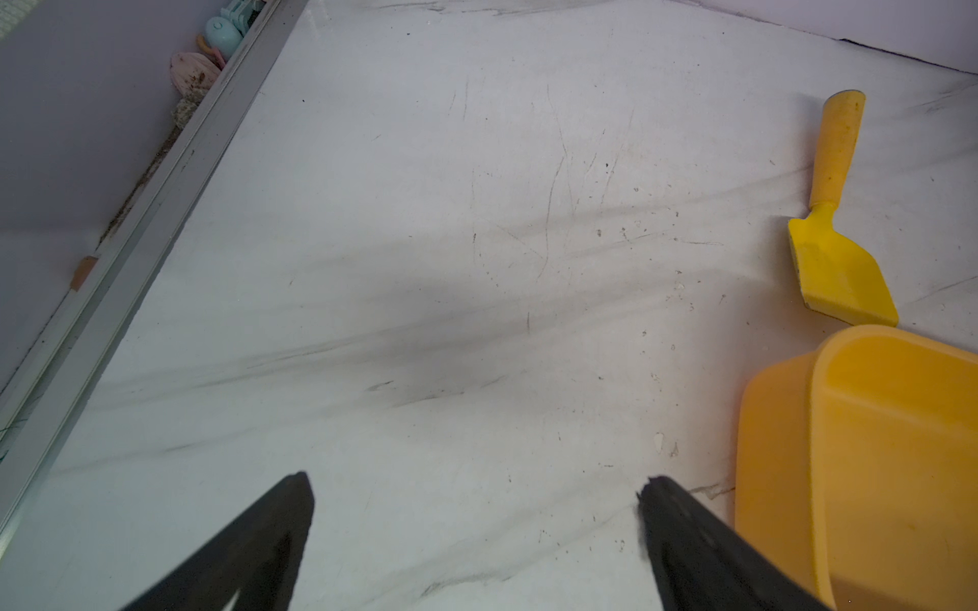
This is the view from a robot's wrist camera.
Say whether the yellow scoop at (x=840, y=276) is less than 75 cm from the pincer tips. yes
